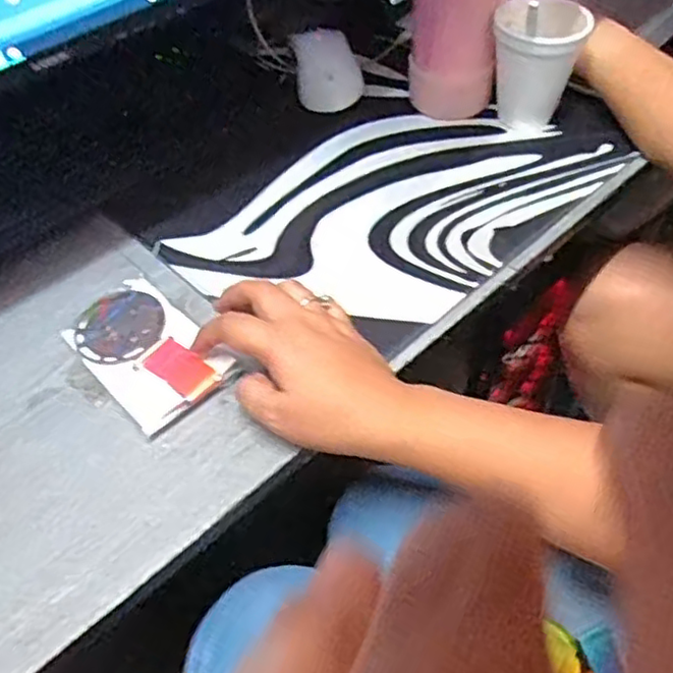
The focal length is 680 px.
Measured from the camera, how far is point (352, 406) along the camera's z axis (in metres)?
0.38

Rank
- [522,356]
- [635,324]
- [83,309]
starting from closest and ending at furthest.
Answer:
[83,309] → [635,324] → [522,356]

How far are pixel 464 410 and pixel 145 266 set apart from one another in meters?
0.28

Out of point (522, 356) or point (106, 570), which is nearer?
point (106, 570)

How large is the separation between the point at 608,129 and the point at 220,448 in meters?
0.43

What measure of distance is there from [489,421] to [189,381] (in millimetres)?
189

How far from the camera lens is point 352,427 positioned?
15.09 inches

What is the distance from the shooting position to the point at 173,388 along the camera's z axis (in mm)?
439

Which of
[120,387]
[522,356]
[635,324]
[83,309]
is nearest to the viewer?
[120,387]

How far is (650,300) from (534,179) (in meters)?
0.20

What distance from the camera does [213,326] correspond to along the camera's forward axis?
16.32 inches

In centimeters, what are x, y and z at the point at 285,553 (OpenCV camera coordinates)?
(-4.3, 18.5, 58.8)

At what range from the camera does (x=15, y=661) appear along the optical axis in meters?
0.35

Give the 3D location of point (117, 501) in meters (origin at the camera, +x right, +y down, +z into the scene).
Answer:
(-0.127, 0.095, 0.402)

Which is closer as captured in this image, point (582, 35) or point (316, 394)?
point (316, 394)

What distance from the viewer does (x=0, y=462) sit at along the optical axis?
42.5cm

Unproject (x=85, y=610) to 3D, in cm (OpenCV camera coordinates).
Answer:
(-13.0, 14.2, 36.1)

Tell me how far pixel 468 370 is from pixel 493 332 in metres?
0.05

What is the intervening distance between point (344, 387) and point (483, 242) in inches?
7.57

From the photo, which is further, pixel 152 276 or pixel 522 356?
pixel 522 356

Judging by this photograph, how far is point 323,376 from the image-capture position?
0.39 meters

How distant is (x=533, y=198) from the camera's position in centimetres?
54.8

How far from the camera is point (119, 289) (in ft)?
1.65
